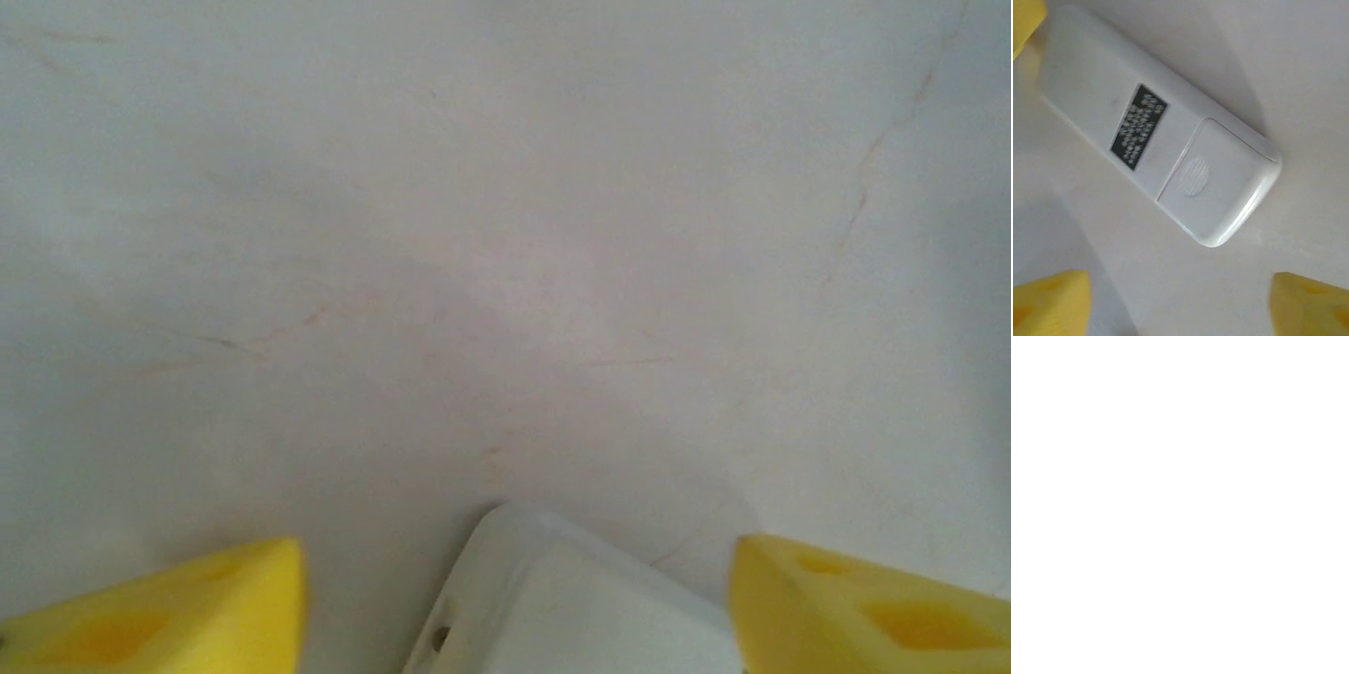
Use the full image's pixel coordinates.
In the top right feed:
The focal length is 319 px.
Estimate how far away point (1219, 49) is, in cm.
13.3
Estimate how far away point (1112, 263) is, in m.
0.198
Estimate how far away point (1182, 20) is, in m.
0.138
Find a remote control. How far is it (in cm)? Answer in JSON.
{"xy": [1157, 168], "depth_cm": 14.1}
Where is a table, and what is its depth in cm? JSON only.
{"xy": [1339, 75], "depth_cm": 11.2}
